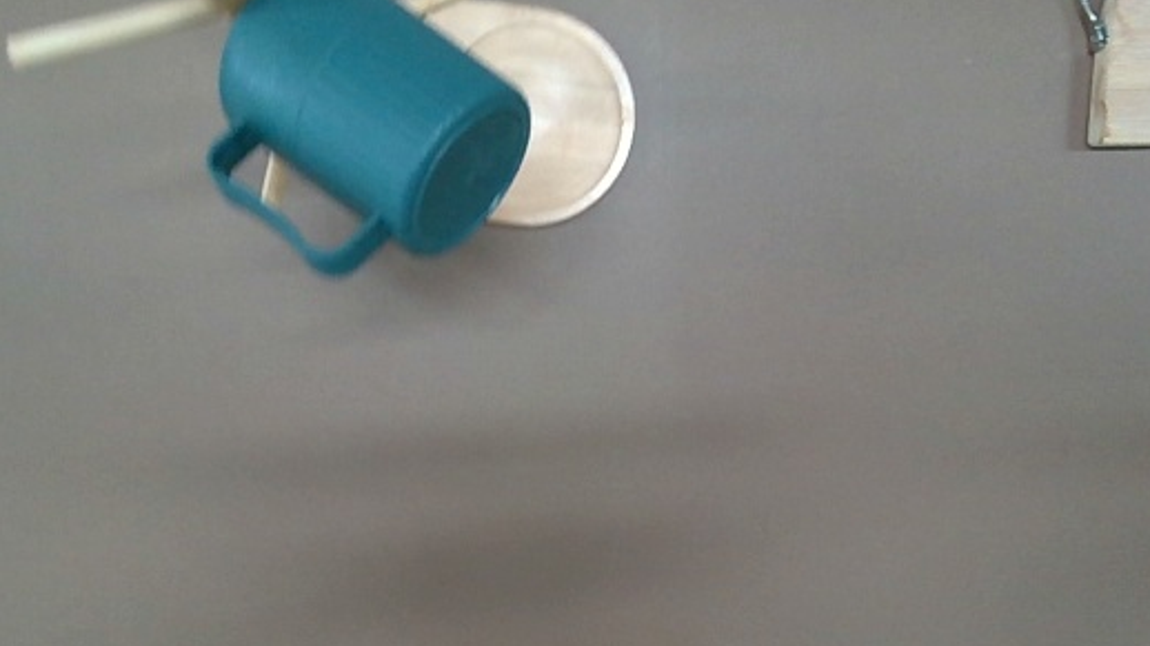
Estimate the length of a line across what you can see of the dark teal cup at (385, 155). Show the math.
Actual size ≈ 12.7 cm
Endpoints: (229, 34), (478, 227)
Size in pixels = √((478 − 229)² + (227 − 34)²) = 315 px
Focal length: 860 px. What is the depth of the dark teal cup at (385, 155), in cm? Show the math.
Depth = focal length × actual size ÷ size in pixels = 860 × 12.7 ÷ 315 = 34.7 cm
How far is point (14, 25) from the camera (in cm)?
54.5
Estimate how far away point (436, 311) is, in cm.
58.8
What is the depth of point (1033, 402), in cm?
61.3
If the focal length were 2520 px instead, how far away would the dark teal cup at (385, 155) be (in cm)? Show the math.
Depth = focal length × actual size ÷ size in pixels = 2520 × 12.7 ÷ 315 = 101.6 cm
